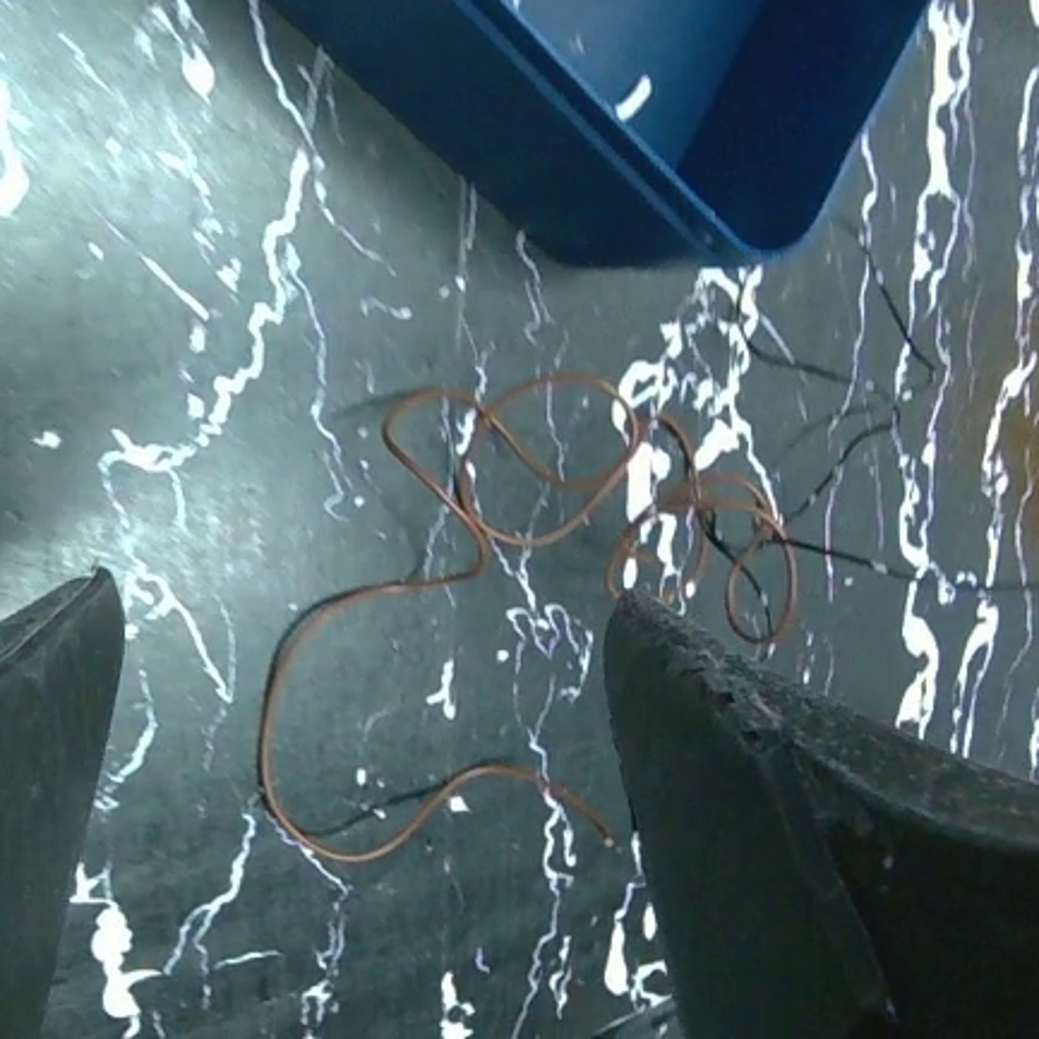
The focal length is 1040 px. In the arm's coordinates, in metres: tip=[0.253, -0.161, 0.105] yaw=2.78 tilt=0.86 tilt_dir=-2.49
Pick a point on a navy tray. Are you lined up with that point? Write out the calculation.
Navy tray: at (766, 20)
Going straight down, the gripper lands at: (141, 492)
Gap right in the picture ≈ 0.176 m
Gap up in the picture ≈ 0.117 m
Picture right, in the arm's axes = (cos(yaw), sin(yaw)) = (cos(2.78), sin(2.78)) = (-0.935, 0.354)
Picture up, in the arm's axes = (-sin(yaw), cos(yaw)) = (-0.354, -0.935)
Move = gap right × picture right + gap up × picture up = 0.176 × (-0.935, 0.354) + 0.117 × (-0.354, -0.935) = (-0.206, -0.047) m
New position = tip + move = (0.253, -0.161) + (-0.206, -0.047) = (0.047, -0.208) m
Length of the move = √((-0.206)² + (-0.047)²) = 0.211 m
Lined up (within 0.02 m)? 0.211 ≥ 0.02, so no
